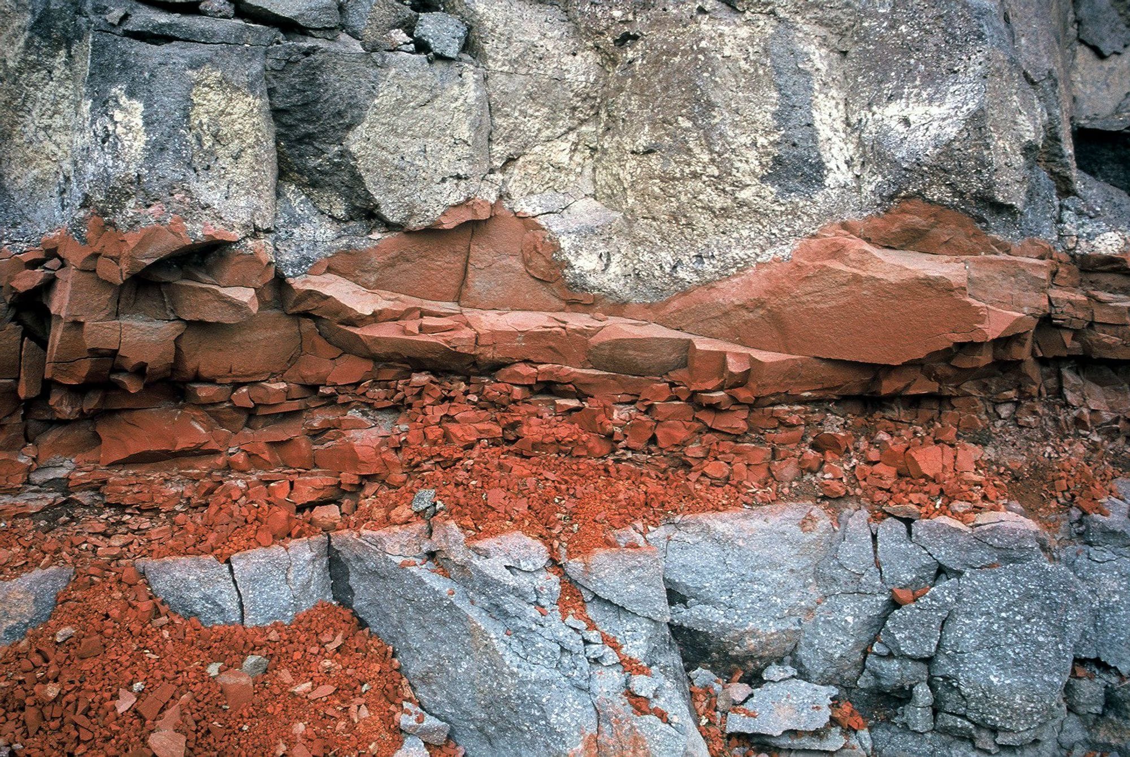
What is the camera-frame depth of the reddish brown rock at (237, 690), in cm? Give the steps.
Edge pixels: (229, 669), (246, 704)
Physical size parallel to the image plane ≈ 19.4 cm
Size in pixels = √((246 - 229)² + (704 - 669)²) = 39 px
Focal length ≈ 820 px
Depth = focal length × physical size / size in pixels = 820 × 19.4 / 39 = 407.9 cm
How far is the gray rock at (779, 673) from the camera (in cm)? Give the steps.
Edge pixels: (762, 671), (797, 675)
Physical size parallel to the image plane ≈ 20.0 cm
Size in pixels = √((797 - 762)² + (675 - 671)²) = 35 px
Depth = focal length × physical size / size in pixels = 820 × 20.0 / 35 = 468.6 cm
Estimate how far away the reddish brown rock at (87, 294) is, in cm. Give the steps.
Edge pixels: (47, 294), (119, 293)
Physical size parallel to the image plane ≈ 36.3 cm
Size in pixels = √((119 - 47)² + (294 - 293)²) = 72 px
Depth = focal length × physical size / size in pixels = 820 × 36.3 / 72 = 413.4 cm
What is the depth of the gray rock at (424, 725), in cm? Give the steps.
Edge pixels: (401, 714), (447, 737)
Physical size parallel to the image plane ≈ 26.8 cm
Size in pixels = √((447 - 401)² + (737 - 714)²) = 51 px
Depth = focal length × physical size / size in pixels = 820 × 26.8 / 51 = 430.9 cm
